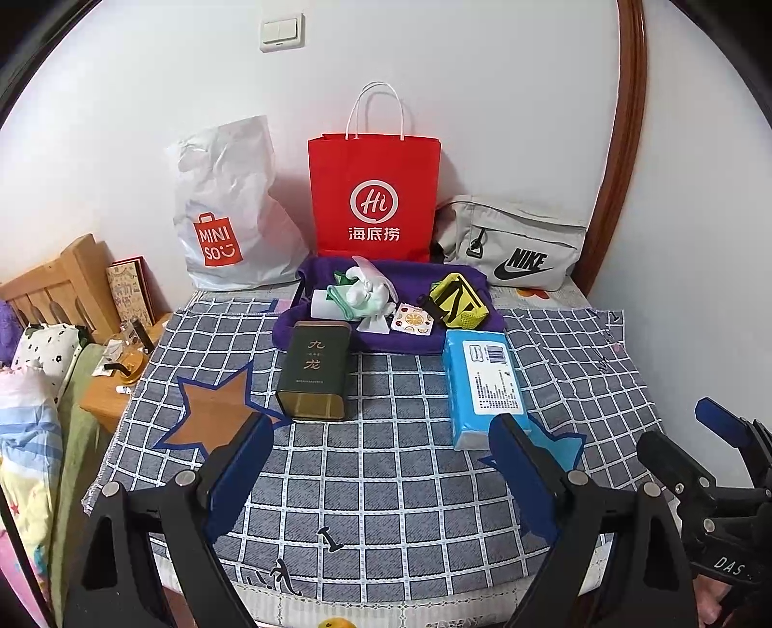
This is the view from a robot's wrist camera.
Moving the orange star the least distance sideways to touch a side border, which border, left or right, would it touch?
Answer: Left.
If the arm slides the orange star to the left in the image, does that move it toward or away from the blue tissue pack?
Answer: Away from.
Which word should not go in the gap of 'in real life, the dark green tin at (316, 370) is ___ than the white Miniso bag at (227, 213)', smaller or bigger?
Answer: Bigger.
